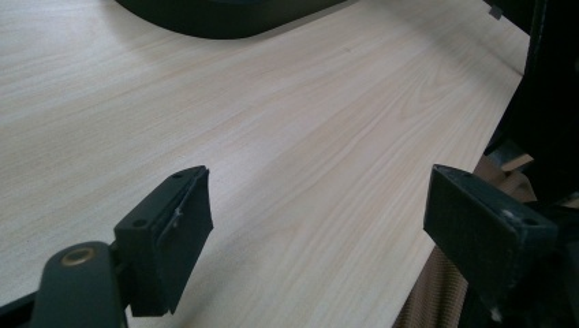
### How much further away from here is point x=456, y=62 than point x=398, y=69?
0.054 m

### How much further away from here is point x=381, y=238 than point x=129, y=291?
0.113 m

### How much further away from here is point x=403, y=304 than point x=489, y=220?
0.093 m

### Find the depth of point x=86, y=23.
0.184 m

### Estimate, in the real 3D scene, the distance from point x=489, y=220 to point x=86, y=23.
0.232 m

